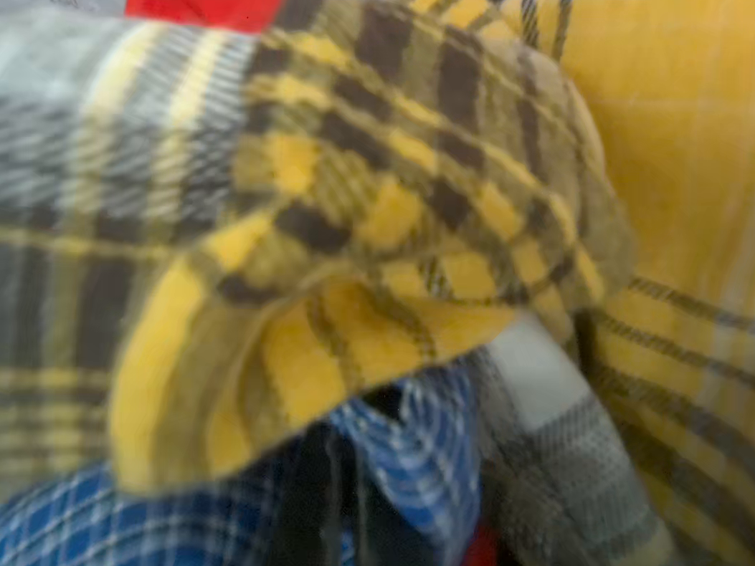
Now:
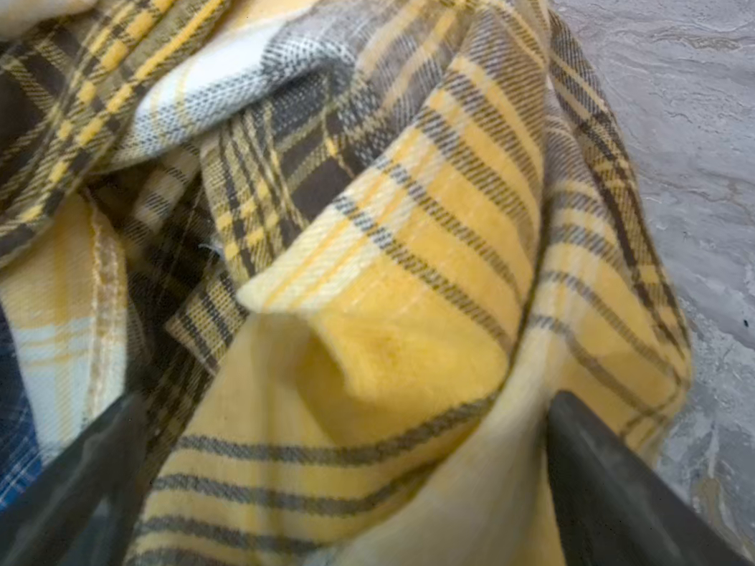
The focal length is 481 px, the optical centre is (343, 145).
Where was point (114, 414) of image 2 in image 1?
moved
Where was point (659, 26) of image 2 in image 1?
out of view
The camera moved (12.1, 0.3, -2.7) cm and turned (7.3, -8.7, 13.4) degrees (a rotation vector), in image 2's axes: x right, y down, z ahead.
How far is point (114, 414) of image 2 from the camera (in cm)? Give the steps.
Same point in image 1: it moved, so can't triangulate
Depth by eye: about 8.0 cm
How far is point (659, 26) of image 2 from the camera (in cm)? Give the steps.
Same point in image 1: out of view, so can't triangulate
Depth by eye: about 35.2 cm
